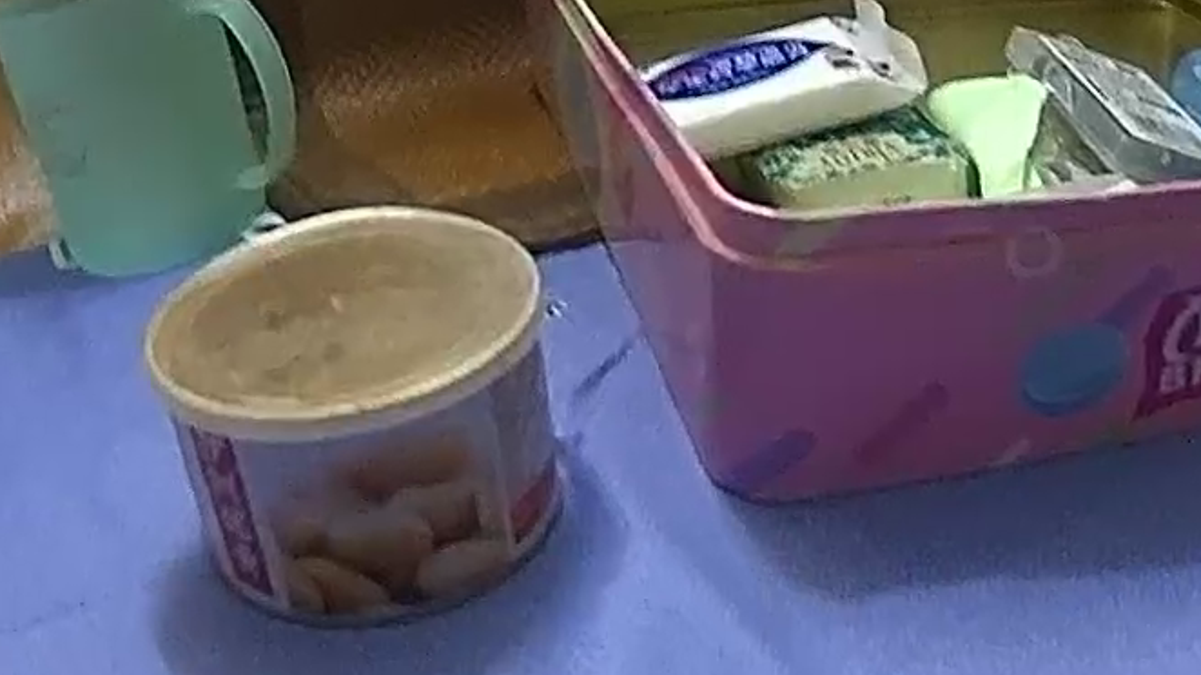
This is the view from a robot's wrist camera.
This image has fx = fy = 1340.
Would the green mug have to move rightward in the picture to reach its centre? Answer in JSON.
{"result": "yes"}
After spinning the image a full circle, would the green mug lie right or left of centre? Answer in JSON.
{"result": "left"}
